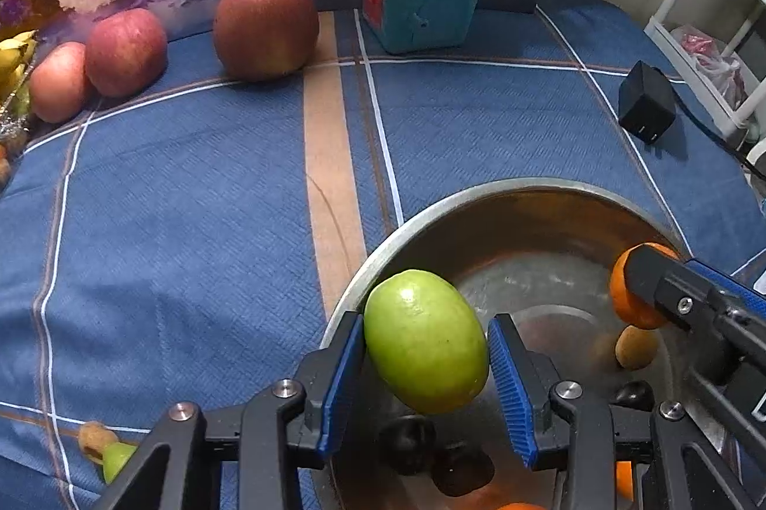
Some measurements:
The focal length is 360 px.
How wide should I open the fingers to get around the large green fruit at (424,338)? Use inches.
1.4 inches
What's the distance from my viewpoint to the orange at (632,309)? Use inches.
4.8 inches
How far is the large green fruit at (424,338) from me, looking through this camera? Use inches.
3.8 inches
